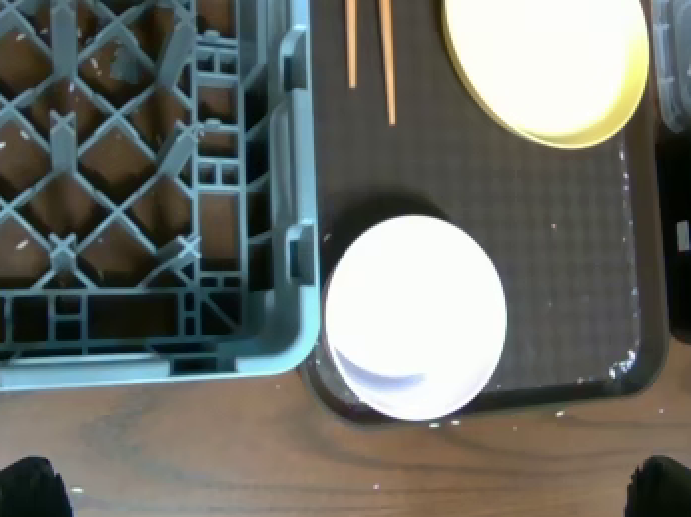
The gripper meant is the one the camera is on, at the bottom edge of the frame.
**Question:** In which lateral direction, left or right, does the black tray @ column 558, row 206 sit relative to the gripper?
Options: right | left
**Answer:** right

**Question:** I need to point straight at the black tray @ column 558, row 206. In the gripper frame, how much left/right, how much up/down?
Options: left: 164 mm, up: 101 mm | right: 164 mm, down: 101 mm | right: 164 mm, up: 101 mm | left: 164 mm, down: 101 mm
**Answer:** right: 164 mm, down: 101 mm

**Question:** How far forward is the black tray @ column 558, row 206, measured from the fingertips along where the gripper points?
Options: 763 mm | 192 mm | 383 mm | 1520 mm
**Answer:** 383 mm

